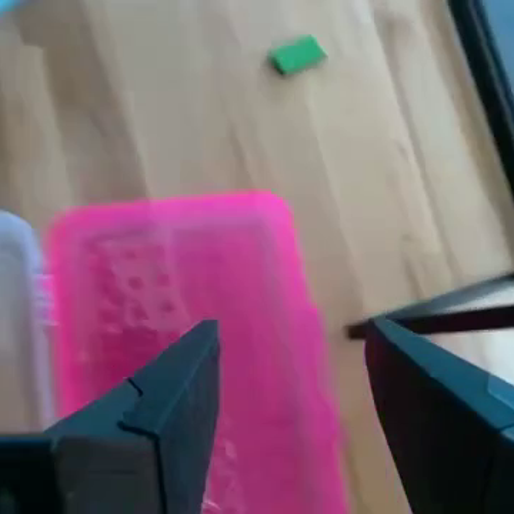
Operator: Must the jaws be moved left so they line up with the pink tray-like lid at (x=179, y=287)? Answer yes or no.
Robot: Yes
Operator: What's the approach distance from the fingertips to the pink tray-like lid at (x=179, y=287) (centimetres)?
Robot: Roughly 16 cm
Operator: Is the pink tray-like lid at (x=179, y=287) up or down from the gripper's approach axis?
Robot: Down
